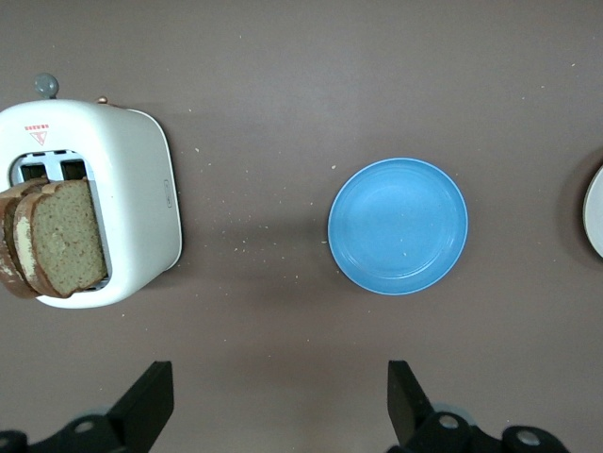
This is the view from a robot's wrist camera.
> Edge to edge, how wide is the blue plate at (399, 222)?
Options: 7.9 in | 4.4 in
7.9 in
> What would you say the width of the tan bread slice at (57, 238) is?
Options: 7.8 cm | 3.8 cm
7.8 cm
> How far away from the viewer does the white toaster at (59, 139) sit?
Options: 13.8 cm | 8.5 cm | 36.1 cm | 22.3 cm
36.1 cm
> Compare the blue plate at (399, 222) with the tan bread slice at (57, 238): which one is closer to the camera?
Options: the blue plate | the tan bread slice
the tan bread slice
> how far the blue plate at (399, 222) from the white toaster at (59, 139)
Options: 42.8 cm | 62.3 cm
42.8 cm
